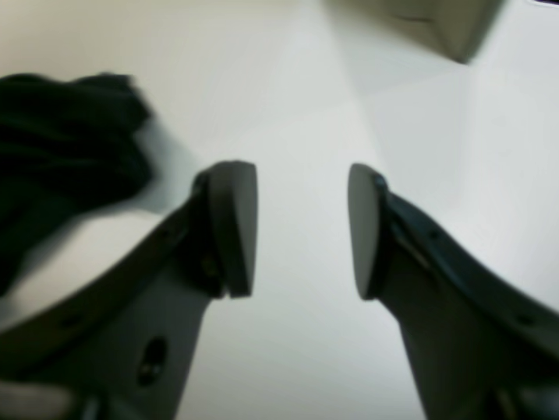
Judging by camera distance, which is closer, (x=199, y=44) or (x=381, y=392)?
(x=381, y=392)

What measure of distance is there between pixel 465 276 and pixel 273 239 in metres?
0.177

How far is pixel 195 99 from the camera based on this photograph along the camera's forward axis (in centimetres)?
30.9

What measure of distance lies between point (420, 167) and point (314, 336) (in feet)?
0.597

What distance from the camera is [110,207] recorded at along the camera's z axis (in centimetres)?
24.0

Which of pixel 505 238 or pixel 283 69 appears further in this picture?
pixel 283 69

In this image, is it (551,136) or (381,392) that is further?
(551,136)

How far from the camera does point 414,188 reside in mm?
272

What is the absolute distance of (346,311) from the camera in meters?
0.209

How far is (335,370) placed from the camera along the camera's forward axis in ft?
0.624

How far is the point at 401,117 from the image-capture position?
323 mm

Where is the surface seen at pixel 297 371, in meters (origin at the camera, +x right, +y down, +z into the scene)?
(0.011, 0.095, 0.188)

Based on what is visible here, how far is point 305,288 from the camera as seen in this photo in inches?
8.50

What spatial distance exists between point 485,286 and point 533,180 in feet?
1.029

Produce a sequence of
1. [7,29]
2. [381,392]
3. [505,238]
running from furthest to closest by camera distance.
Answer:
[7,29]
[505,238]
[381,392]

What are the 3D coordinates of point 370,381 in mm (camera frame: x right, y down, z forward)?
(55, 103, 188)

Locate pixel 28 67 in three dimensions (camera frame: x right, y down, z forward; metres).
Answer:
(-0.233, -0.132, 0.311)

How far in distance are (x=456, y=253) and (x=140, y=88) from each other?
1.051 ft

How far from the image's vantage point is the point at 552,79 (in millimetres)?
387

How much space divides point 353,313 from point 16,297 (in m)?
0.207

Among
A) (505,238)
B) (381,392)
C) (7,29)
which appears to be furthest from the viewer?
(7,29)

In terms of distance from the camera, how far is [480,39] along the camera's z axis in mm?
372

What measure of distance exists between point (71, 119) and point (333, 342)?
25.0 cm
